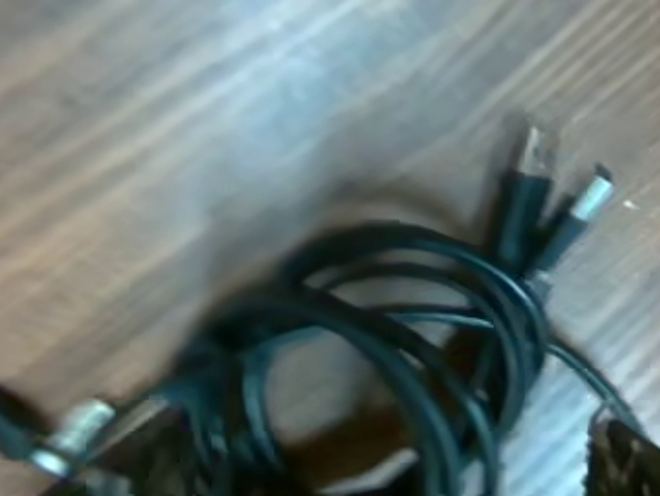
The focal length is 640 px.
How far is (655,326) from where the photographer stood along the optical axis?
18.7 centimetres

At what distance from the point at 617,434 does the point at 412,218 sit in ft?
0.355

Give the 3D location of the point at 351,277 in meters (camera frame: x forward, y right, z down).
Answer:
(0.187, 0.007, 0.008)

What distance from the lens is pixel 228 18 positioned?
0.177 metres

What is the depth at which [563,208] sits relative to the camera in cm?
18.2

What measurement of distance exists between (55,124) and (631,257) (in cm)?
17.1

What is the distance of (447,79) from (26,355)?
0.481ft

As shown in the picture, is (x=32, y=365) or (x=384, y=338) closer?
(x=384, y=338)

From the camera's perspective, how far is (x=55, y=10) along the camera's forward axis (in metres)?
0.179

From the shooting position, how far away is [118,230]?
0.622ft

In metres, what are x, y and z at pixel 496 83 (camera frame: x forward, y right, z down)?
(0.176, 0.048, -0.047)

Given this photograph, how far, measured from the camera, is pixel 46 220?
0.190m

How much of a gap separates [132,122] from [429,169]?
0.085 meters

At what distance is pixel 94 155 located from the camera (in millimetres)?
186

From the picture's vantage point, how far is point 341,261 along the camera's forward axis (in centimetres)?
18.5

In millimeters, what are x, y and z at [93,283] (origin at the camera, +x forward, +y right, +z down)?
(193, -68, 10)

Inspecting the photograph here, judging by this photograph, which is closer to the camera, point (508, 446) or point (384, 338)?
point (384, 338)

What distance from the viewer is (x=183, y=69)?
180mm

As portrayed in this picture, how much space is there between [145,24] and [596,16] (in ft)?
0.414

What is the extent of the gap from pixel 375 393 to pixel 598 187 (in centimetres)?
9.1
